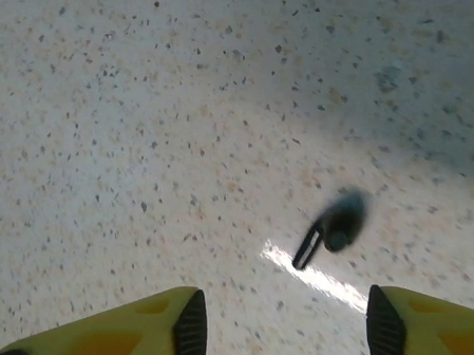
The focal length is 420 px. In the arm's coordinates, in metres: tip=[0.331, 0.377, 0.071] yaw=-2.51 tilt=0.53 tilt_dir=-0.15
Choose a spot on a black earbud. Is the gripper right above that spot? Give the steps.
Black earbud: at (333, 227)
Going straight down, the gripper lands at: (339, 248)
Offset right in the picture ≈ -0.003 m
Offset up in the picture ≈ 0.006 m
Picture right, in the arm's axes = (cos(yaw), sin(yaw)) = (cos(-2.51), sin(-2.51)) = (-0.807, -0.590)
Picture up, in the arm's axes = (-sin(yaw), cos(yaw)) = (0.590, -0.807)
Move = offset right · picture right + offset up · picture up = -0.003 · (-0.807, -0.590) + 0.006 · (0.590, -0.807) = (0.006, -0.003) m
New position = tip + move = (0.331, 0.377) + (0.006, -0.003) = (0.337, 0.374) m
Distance to move = √(0.006² + (-0.003)²) = 0.007 m
Lined up (within 0.02 m)? 0.007 < 0.02, so yes
